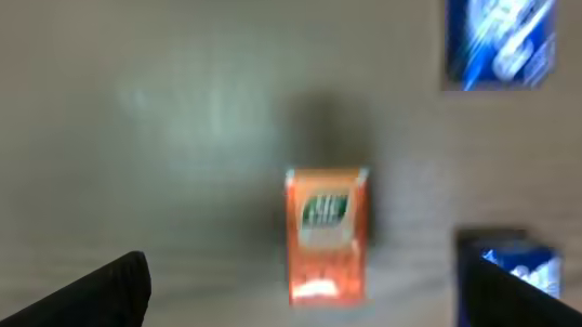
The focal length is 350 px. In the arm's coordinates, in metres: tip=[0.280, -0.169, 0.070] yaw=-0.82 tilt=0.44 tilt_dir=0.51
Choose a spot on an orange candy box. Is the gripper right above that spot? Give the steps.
Orange candy box: at (327, 236)
Going straight down, the gripper lands at: (292, 222)
Error right in the picture ≈ 0.015 m
Error up in the picture ≈ -0.006 m
Picture right, in the arm's axes = (cos(yaw), sin(yaw)) = (cos(-0.82), sin(-0.82)) = (0.682, -0.731)
Picture up, in the arm's axes = (-sin(yaw), cos(yaw)) = (0.731, 0.682)
Move = error right × picture right + error up × picture up = 0.015 × (0.682, -0.731) + (-0.006) × (0.731, 0.682) = (0.006, -0.015) m
Goal = tip + move = (0.280, -0.169) + (0.006, -0.015) = (0.286, -0.184) m
Distance to move = √(0.006² + (-0.015)²) = 0.016 m
Lined up (within 0.02 m)? 0.016 < 0.02, so yes
